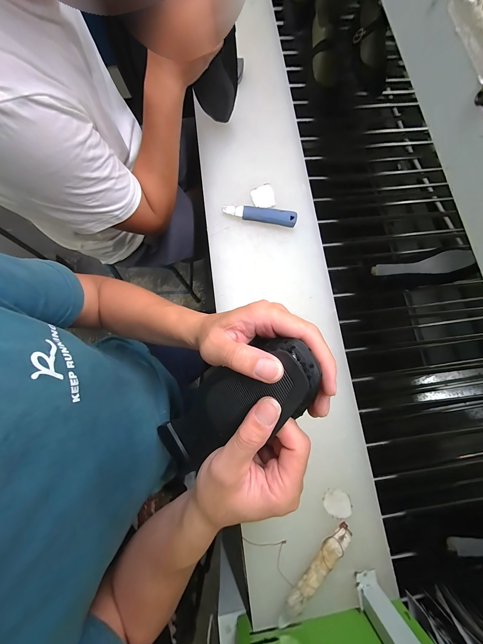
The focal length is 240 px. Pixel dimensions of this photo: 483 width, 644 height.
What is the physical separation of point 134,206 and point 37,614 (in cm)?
48.8

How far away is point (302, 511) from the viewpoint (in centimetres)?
40.1

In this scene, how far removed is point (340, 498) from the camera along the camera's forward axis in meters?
0.400

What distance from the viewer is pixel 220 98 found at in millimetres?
500

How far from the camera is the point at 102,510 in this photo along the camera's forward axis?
9.45 inches

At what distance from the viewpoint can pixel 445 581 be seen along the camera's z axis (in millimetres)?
396

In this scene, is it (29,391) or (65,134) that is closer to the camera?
(29,391)

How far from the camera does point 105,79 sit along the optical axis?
1.523 ft

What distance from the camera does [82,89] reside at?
31.6 cm

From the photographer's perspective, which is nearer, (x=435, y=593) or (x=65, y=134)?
(x=65, y=134)

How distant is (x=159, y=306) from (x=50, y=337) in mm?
121

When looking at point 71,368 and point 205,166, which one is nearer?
point 71,368

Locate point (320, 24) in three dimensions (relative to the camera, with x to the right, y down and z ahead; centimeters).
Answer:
(19.8, -74.6, 59.5)

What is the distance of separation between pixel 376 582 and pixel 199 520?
1.253ft

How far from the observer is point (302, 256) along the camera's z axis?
0.499 m

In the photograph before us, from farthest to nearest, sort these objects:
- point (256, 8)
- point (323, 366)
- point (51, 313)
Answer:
1. point (256, 8)
2. point (51, 313)
3. point (323, 366)

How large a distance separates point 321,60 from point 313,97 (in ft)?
0.236

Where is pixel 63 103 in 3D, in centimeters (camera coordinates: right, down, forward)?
(-20.8, -25.5, 27.7)

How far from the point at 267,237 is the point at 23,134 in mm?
382

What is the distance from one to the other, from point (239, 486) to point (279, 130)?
64.4cm

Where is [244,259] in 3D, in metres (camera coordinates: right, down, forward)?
(0.007, -0.132, 0.499)

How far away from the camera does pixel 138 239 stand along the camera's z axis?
2.025 feet

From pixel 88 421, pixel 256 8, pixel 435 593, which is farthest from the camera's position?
pixel 256 8
